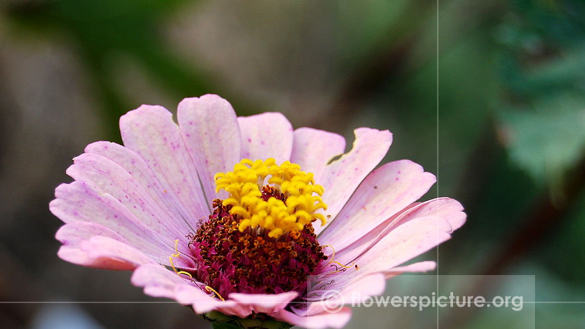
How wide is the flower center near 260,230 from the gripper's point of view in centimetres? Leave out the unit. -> 2.0
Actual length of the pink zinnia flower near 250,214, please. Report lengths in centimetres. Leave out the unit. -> 6.5
